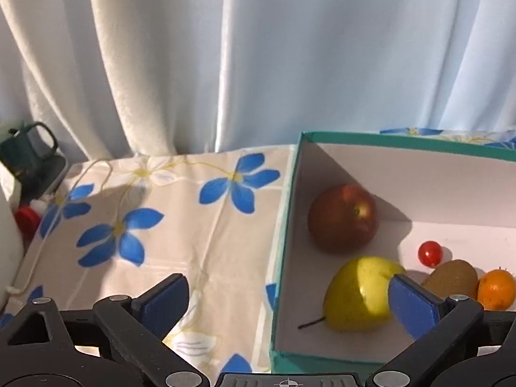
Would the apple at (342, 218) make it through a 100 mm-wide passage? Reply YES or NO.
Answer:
YES
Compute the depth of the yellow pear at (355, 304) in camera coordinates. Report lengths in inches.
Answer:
10.0
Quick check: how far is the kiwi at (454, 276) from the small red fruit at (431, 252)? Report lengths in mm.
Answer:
45
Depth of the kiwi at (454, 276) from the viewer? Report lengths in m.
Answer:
0.275
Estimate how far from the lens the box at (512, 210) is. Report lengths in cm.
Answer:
34.4
